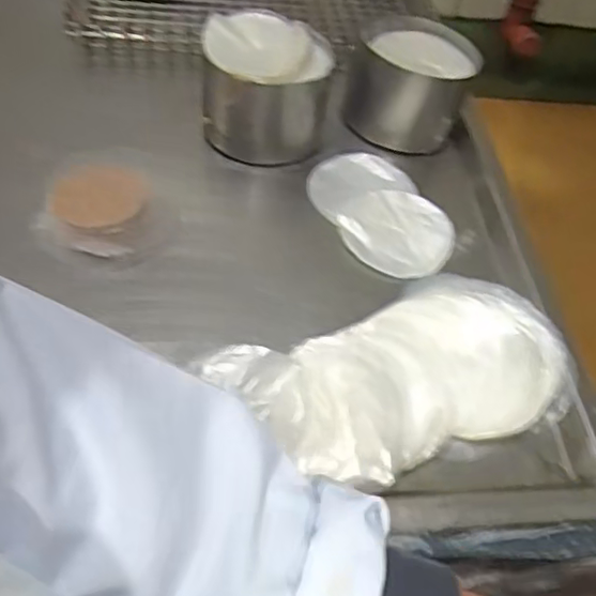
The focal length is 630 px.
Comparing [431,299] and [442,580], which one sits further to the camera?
[431,299]

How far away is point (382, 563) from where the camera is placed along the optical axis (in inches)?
11.49

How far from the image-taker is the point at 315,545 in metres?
0.287

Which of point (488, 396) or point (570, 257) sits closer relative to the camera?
point (488, 396)

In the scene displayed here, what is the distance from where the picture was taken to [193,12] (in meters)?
0.900

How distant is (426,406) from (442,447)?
0.044m

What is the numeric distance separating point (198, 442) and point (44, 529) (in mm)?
64

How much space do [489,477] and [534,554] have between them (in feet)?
0.253

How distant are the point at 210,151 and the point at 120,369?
19.64 inches

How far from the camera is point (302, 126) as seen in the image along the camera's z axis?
2.304ft

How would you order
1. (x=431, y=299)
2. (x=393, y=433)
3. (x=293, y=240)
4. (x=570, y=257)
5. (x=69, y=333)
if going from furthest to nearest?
(x=570, y=257)
(x=293, y=240)
(x=431, y=299)
(x=393, y=433)
(x=69, y=333)

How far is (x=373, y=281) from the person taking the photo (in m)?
0.627

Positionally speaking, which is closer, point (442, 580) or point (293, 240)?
point (442, 580)

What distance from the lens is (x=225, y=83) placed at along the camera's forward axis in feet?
2.143

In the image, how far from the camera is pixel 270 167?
718 millimetres

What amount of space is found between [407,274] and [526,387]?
0.165m

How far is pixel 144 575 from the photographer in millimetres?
261

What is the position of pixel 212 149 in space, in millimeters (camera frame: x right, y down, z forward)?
(-98, -170, 719)

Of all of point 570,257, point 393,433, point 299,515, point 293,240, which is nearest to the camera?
point 299,515

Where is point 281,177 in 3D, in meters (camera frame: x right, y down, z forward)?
(-0.018, -0.138, 0.716)

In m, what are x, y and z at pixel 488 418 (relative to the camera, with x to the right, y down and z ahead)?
(0.159, 0.100, 0.527)

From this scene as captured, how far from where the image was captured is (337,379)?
530 mm

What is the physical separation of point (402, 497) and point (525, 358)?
167 millimetres
